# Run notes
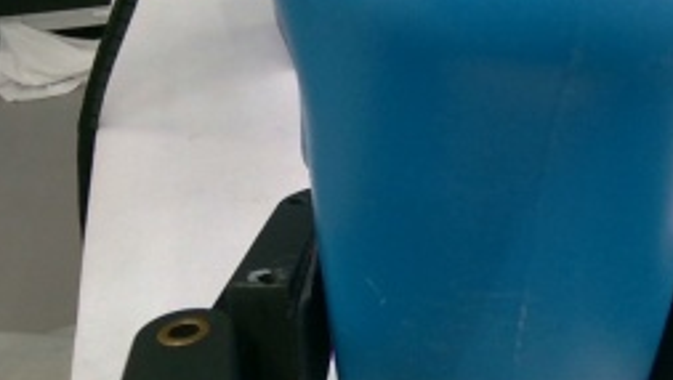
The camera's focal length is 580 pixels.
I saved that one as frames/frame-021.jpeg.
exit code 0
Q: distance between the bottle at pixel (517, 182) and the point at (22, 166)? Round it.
About 1.72 metres apart.
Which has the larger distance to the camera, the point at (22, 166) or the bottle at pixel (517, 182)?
The point at (22, 166) is farther.
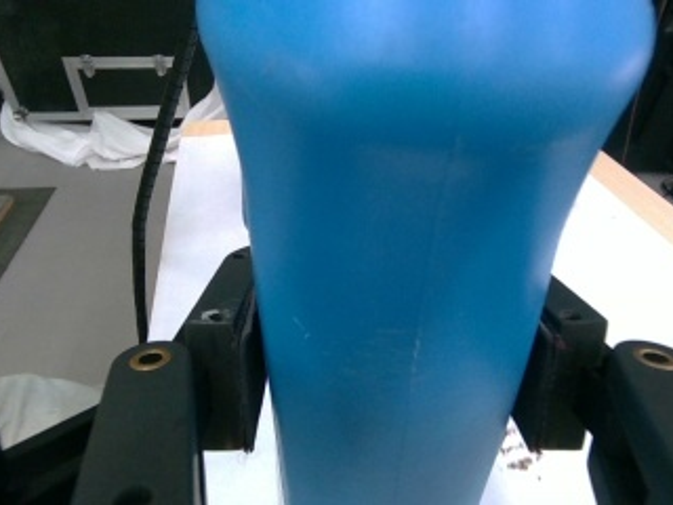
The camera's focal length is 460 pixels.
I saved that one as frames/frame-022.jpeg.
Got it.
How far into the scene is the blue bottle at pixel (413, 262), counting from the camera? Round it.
Looks like 0.06 metres.
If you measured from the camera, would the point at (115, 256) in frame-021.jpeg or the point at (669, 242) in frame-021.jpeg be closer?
the point at (669, 242) in frame-021.jpeg
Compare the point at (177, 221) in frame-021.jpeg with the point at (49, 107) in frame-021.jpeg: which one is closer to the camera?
The point at (177, 221) in frame-021.jpeg, by the look of it.
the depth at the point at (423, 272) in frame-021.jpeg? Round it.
Roughly 0.06 metres.
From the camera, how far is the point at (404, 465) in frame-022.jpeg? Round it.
Looks like 0.08 metres.
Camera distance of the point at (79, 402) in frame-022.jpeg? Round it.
About 0.44 metres.
